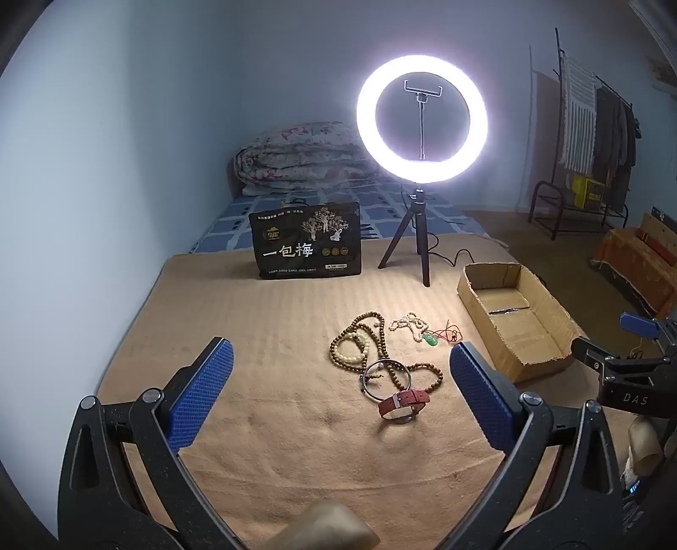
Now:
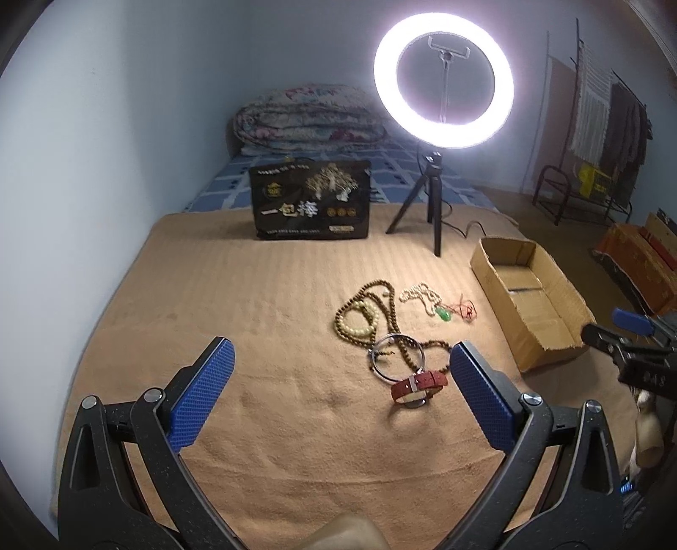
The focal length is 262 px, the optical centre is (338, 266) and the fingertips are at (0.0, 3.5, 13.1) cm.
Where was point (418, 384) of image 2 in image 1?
[400, 401]
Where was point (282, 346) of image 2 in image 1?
[284, 374]
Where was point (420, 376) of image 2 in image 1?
[403, 394]
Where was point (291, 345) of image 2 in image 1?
[292, 372]
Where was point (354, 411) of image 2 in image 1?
[348, 427]
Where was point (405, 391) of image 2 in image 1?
[389, 408]
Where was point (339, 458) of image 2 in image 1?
[335, 467]
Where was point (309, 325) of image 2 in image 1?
[307, 354]
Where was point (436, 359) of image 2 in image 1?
[422, 380]
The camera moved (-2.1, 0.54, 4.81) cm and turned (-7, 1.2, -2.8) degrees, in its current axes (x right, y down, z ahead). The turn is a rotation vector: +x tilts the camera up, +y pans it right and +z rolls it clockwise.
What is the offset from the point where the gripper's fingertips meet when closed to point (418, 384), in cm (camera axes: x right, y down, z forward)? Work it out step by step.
Match in image 1: (400, 401)
Lens distortion: large, but it has little effect on this depth
Corrected for the turn = (400, 401) rotated by (7, -1.2, 2.8) degrees = (386, 365)
Parallax in x = 386 − 418 = -32 px
Pixels from centre = 386 − 338 = 48 px
Depth = (focal length × move right − pixels from centre × move ahead) / parallax = (262 × (-2.1) − 48 × 4.81) / (-32) = (-550.2 − 230.88) / (-32) = -781.08 / (-32) = 24.4 cm
Right of the camera ≈ 8.3 cm
Down from the camera ≈ 12.3 cm
From the fingertips = (right, down, depth) − fingertips = (8.3, 12.3, 24.4) − (0.0, 3.5, 13.1) = (8.3, 8.8, 11.3) cm
Would closing now pinch that exact spot? no
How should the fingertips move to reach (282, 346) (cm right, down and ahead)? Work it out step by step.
Match in image 1: (284, 374)
Lens distortion: too large to triangulate
Depth ≈ 32.7 cm
Right of the camera ≈ -7.4 cm
Down from the camera ≈ 10.5 cm
From the fingertips = (right, down, depth) − fingertips = (-7.4, 10.5, 32.7) − (0.0, 3.5, 13.1) = (-7.4, 7.0, 19.6) cm
Would closing now pinch that exact spot? no
